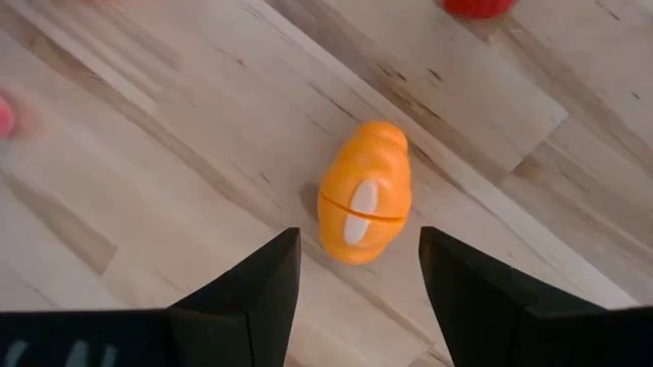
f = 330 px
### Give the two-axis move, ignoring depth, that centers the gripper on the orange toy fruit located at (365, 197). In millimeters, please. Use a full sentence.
Aiming the tool tip at the orange toy fruit located at (365, 197) without moving forward requires 3mm to the right and 1mm up.

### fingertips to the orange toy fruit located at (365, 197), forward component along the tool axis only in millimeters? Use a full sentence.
Ignoring sideways offset, the orange toy fruit located at (365, 197) is ahead of the fingertips along the gripper's pointing direction by 34mm.

